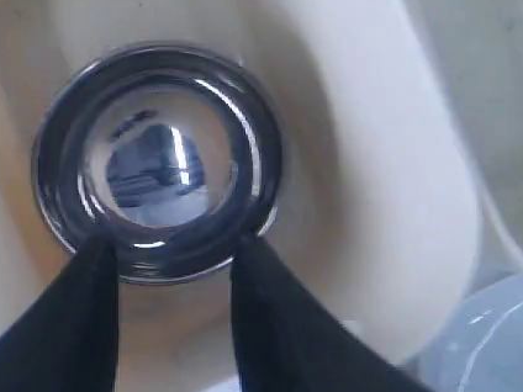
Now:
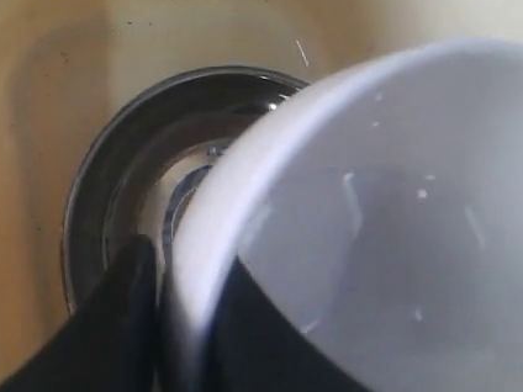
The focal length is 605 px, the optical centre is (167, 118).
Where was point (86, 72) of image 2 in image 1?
[37, 19]
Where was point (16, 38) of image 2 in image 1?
out of view
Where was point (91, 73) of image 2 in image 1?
[41, 19]
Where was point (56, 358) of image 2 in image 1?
on the gripper
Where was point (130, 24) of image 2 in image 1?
out of view
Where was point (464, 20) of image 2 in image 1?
out of view
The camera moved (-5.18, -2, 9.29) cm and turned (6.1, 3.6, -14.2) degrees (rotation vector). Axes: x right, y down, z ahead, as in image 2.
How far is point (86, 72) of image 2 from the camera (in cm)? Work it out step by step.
In image 1: (37, 19)
Lens distortion: small
With the camera's turn undone = (37, 19) rotated by (-6.1, -3.6, 14.2) degrees = (20, 49)
Disparity in x = 20 − 86 = -66 px
Pixels from centre = 20 − 167 = -147 px
Depth = (focal length × move right − pixels from centre × move ahead) / disparity = (605 × (-5.18) − (-147) × 9.29) / (-66) = (-3133.9 − (-1365.63)) / (-66) = -1768.27 / (-66) = 26.8 cm
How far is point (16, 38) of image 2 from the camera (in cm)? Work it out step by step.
In image 1: out of view, so can't triangulate
Depth by eye ≈ 25.4 cm
